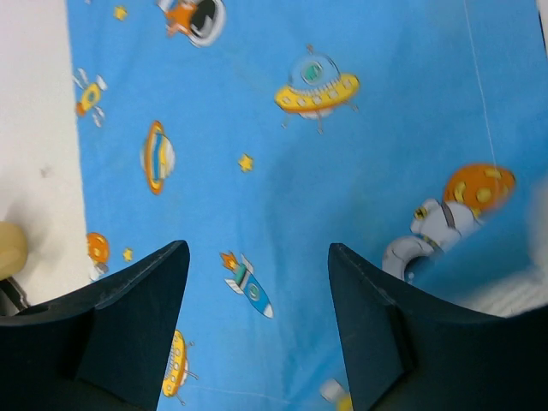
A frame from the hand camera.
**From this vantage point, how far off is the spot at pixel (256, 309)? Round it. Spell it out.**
Twenty-three centimetres

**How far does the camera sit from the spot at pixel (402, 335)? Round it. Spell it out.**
Seven centimetres

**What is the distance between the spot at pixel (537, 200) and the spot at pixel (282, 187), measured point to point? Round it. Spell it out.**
Fourteen centimetres

